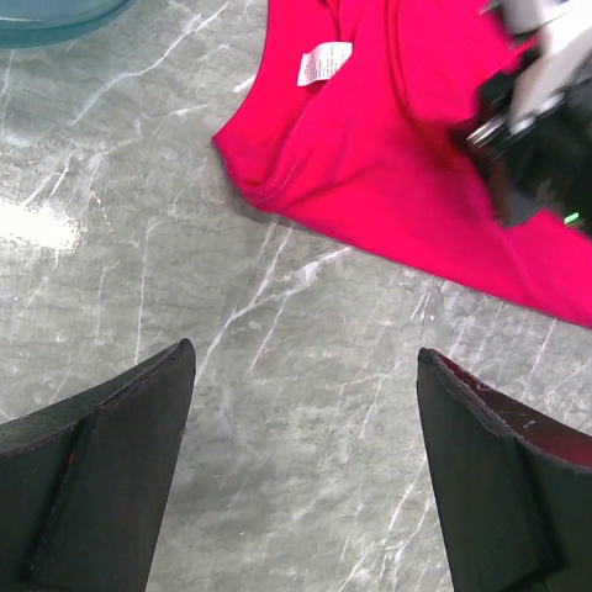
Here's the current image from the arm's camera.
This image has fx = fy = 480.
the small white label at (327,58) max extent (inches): 1.7
